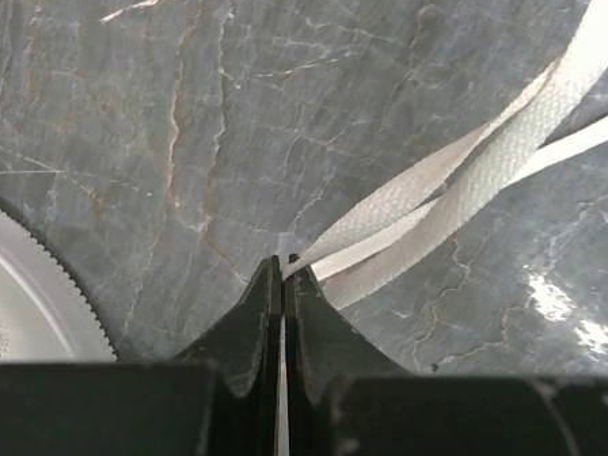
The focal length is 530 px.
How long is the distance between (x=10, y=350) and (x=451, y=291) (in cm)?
18.6

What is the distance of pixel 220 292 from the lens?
0.248 metres

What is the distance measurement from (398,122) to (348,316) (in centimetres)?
8.6

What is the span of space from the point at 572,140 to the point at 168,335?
0.645 feet

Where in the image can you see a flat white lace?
(487, 166)

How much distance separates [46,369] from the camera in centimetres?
3.4

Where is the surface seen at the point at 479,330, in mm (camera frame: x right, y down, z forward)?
(71, 41, 219)

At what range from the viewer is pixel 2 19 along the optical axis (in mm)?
241

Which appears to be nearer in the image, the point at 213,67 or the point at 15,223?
the point at 213,67

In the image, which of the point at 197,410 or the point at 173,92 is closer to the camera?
the point at 197,410

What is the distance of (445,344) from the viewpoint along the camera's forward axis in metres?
0.224

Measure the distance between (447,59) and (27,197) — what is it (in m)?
0.210

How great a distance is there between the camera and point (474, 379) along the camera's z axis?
0.034 m

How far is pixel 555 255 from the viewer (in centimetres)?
20.3

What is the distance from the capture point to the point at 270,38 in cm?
21.0

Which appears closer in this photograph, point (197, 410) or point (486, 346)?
point (197, 410)

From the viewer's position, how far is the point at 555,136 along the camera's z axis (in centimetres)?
19.2

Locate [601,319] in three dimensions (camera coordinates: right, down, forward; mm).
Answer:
(113, 35, 205)
